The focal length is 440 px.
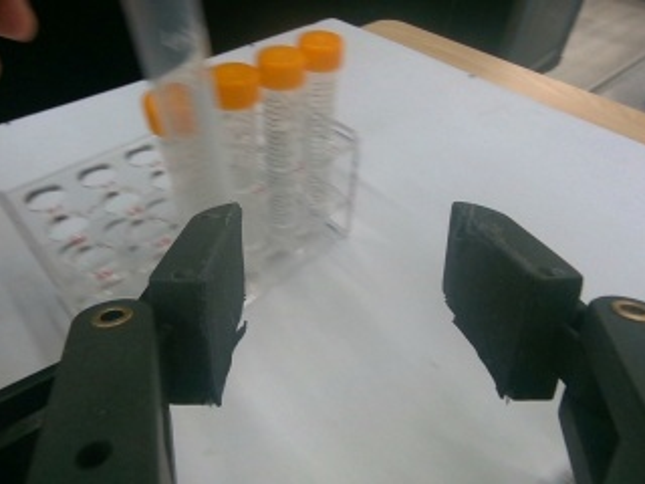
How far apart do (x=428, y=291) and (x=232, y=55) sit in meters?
0.342

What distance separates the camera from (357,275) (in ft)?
0.831

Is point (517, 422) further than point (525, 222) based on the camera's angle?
No

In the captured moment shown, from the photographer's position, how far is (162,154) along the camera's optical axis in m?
0.217

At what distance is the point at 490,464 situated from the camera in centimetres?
18.5

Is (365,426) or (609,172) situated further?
(609,172)

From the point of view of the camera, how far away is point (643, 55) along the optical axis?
86.04 inches

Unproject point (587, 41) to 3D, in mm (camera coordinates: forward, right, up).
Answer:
(2280, 1371, 1038)

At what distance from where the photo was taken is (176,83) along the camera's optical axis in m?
0.118

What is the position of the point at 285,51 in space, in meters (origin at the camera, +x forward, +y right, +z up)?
(0.181, -0.016, 0.079)

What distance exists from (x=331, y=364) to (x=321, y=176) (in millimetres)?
95

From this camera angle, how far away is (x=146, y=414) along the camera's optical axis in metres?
0.052

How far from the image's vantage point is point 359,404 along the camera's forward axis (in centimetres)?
20.1

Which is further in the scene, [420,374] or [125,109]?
[125,109]

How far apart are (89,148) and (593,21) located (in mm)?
2986

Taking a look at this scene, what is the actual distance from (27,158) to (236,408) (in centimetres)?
25.6

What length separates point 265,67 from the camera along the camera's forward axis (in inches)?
6.91

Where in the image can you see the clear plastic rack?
(178, 222)
